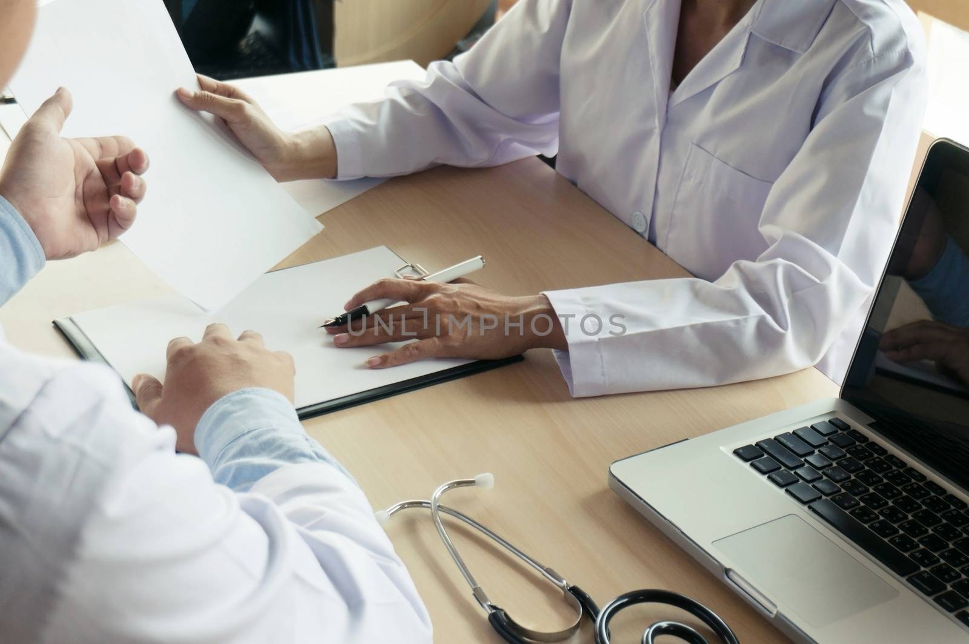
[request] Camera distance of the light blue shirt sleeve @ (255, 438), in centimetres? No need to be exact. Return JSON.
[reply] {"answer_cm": 92}
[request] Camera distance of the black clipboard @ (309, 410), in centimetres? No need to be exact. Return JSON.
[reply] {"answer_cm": 106}
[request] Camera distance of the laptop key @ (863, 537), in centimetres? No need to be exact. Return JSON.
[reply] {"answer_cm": 97}
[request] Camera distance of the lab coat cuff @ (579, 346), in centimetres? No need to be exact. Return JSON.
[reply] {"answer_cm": 114}
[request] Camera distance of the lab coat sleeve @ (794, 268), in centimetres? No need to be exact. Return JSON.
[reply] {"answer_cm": 119}
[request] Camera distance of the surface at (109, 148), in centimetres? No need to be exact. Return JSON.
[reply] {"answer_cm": 113}
